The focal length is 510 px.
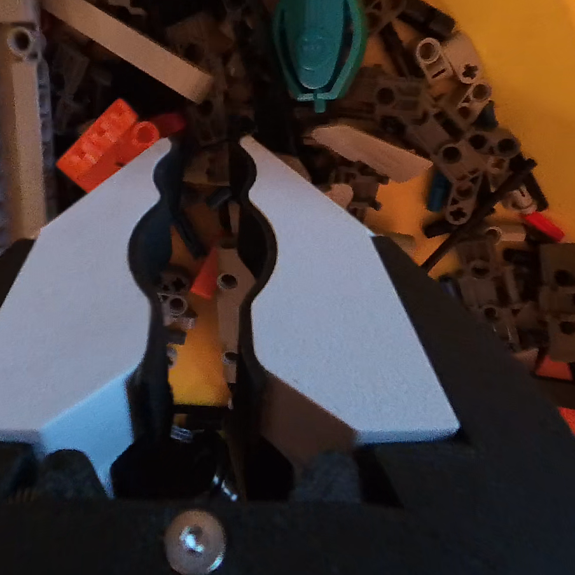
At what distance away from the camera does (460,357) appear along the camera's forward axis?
0.081 metres

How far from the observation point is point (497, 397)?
0.252ft

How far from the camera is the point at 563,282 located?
188 mm

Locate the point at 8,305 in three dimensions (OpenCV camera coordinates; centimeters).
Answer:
(-4.5, 0.3, 7.8)

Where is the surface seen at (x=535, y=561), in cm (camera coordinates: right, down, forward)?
(2.4, 2.6, 6.3)

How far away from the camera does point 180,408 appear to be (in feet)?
0.647

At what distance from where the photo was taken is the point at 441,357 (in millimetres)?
80

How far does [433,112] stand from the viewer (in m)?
0.154

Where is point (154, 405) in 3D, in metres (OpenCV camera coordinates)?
(-0.021, 0.017, 0.082)

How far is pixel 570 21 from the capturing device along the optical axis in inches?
4.59

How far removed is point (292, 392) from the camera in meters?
0.073

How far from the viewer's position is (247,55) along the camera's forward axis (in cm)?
13.0
